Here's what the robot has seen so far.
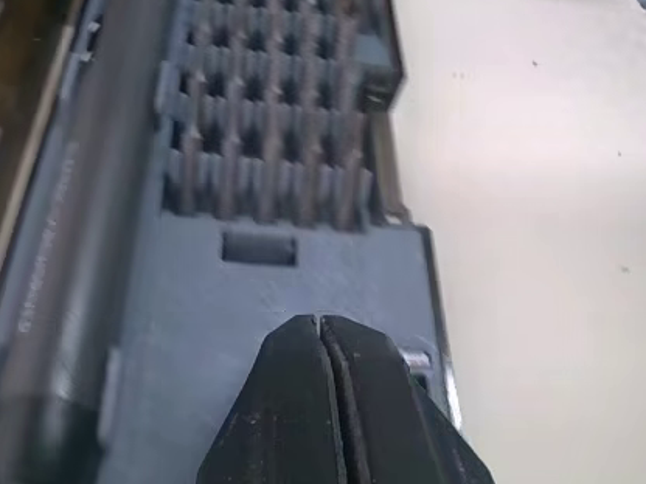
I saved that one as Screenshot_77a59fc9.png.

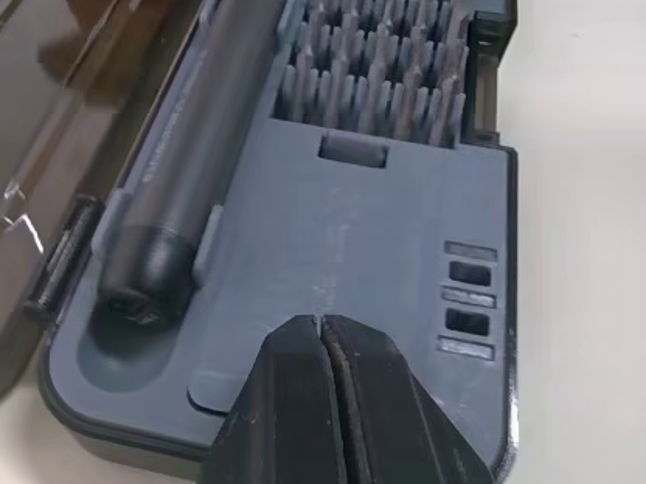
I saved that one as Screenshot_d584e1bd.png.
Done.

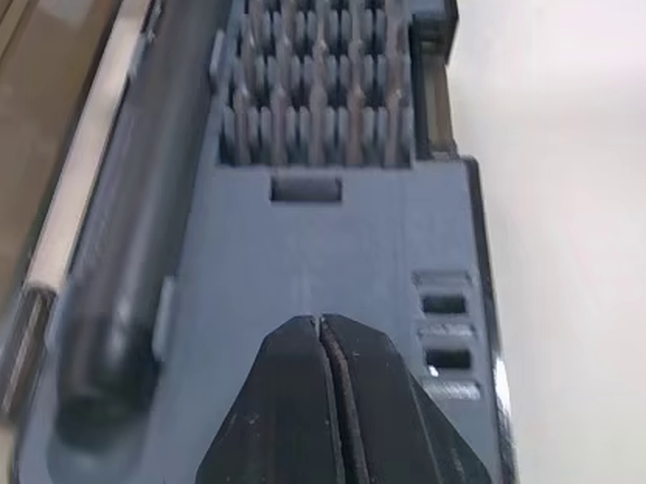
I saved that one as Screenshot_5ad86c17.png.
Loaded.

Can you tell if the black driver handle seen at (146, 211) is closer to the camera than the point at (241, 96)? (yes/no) Yes
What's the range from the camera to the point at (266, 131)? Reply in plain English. The camera is separated from the point at (266, 131) by 0.14 m.
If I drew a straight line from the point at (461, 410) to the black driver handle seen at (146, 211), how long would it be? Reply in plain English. The direct distance between the point at (461, 410) and the black driver handle seen at (146, 211) works out to 0.07 m.
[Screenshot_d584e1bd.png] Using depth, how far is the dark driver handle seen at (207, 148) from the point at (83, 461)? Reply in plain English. Between the dark driver handle seen at (207, 148) and the point at (83, 461), the distance is 0.06 m.
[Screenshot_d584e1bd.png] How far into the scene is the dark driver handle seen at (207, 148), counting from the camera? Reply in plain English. The camera is separated from the dark driver handle seen at (207, 148) by 0.12 m.
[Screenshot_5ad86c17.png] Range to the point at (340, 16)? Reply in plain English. The picture puts the point at (340, 16) at a depth of 0.16 m.
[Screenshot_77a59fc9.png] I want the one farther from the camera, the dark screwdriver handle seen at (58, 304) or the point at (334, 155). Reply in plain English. Comparing the point at (334, 155) and the dark screwdriver handle seen at (58, 304), the more distant object is the point at (334, 155).
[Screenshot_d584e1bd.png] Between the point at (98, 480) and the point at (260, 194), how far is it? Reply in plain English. The actual distance between the point at (260, 194) and the point at (98, 480) is close to 0.06 m.
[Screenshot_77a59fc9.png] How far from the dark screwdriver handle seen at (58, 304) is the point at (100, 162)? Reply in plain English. The real-world distance between the point at (100, 162) and the dark screwdriver handle seen at (58, 304) is approximately 0.03 m.
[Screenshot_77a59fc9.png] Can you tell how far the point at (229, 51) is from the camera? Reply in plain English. The camera is separated from the point at (229, 51) by 0.14 m.
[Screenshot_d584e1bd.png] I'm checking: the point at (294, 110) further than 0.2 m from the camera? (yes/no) No
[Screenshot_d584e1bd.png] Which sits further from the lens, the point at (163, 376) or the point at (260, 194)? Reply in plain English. As for the point at (260, 194) and the point at (163, 376), the farther away is the point at (260, 194).
